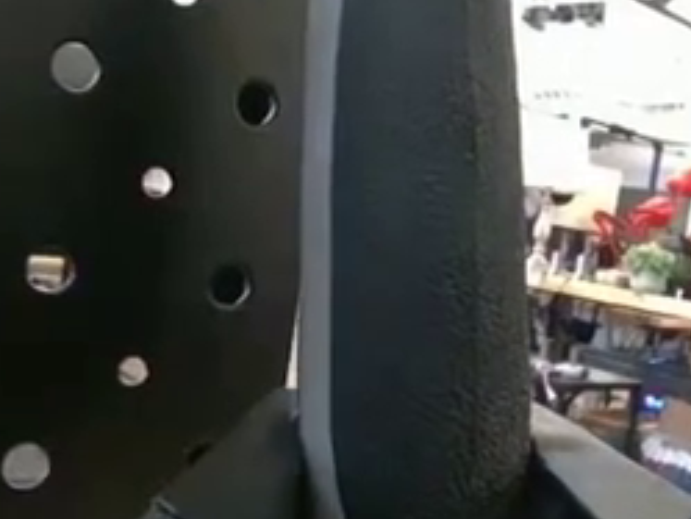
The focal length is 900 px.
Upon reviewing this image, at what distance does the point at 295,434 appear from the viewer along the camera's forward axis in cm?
9.1

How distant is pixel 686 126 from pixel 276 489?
17.234ft

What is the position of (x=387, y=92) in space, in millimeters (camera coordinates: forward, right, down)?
(83, 4, -15)

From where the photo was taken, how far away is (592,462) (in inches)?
3.35

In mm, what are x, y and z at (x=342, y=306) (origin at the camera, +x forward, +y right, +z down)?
(85, 0, 4)

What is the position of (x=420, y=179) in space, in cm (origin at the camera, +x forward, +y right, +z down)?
(8.3, 0.7, -0.7)

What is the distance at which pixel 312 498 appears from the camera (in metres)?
0.09

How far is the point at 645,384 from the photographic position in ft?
9.33

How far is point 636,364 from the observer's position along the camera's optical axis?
9.554 ft

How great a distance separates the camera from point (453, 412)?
83mm

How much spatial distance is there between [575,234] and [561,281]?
1.472 feet

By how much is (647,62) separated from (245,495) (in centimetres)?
517.3

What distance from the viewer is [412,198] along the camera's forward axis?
0.273 ft

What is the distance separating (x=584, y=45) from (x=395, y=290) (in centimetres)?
513.9

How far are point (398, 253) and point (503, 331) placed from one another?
0.01m

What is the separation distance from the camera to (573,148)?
3.11 metres

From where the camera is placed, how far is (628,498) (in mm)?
77
